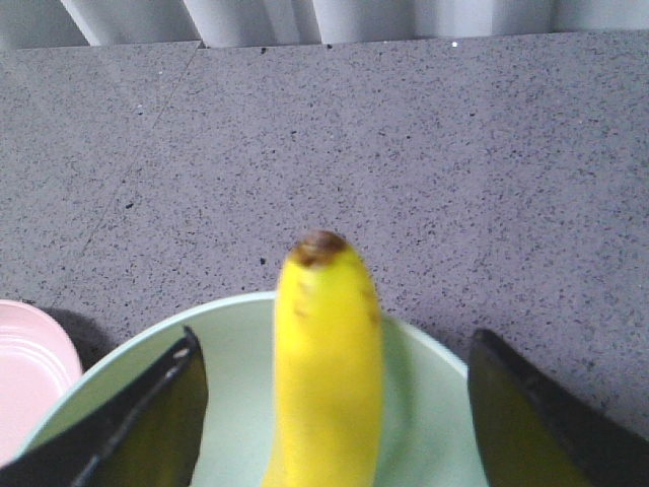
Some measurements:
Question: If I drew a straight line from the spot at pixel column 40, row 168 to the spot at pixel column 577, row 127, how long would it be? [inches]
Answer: about 17.1 in

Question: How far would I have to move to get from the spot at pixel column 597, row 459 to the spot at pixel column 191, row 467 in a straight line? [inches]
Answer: about 2.8 in

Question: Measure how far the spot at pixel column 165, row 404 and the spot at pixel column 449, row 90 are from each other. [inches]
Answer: about 14.0 in

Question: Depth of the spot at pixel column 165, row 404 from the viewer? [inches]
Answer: about 3.4 in

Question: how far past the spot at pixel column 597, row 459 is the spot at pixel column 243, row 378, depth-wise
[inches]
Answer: about 6.4 in

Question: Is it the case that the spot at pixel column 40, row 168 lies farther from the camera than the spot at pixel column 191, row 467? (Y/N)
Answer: Y

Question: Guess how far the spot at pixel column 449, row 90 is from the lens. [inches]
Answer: about 15.3 in

